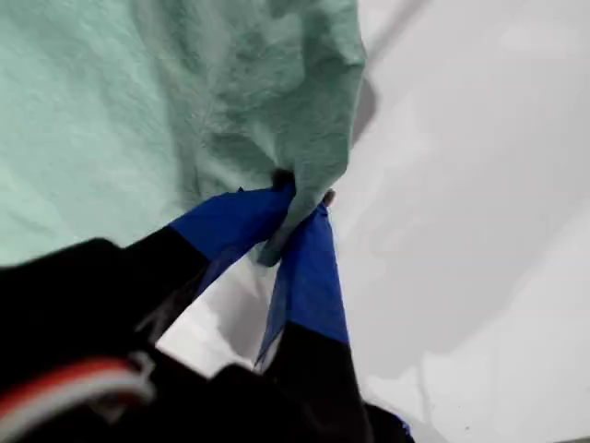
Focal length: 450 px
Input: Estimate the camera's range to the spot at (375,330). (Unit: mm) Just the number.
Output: 292
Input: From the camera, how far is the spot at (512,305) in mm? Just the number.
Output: 249
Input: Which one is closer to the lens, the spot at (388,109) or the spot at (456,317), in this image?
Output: spot at (388,109)
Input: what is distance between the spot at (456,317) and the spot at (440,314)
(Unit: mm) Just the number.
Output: 9
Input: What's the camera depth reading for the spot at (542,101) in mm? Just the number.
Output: 176
